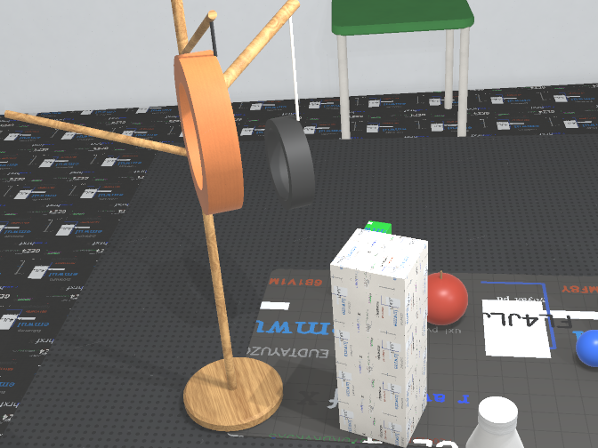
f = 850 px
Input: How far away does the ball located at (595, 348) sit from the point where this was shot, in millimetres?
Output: The ball located at (595, 348) is at a depth of 895 mm.
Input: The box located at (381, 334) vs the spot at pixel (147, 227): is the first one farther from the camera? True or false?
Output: false
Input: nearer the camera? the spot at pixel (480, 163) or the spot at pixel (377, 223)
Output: Of the spot at pixel (377, 223) and the spot at pixel (480, 163), the one nearer the lens is the spot at pixel (377, 223).
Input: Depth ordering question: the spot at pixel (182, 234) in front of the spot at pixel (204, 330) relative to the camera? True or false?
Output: false
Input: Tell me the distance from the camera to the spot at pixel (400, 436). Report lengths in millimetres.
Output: From where the picture was taken, the spot at pixel (400, 436) is about 829 mm away.
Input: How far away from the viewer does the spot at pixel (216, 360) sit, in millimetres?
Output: From the lens, the spot at pixel (216, 360) is about 972 mm away.
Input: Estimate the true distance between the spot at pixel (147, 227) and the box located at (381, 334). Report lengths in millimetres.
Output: The 3D distance between the spot at pixel (147, 227) and the box located at (381, 334) comes to 566 mm.
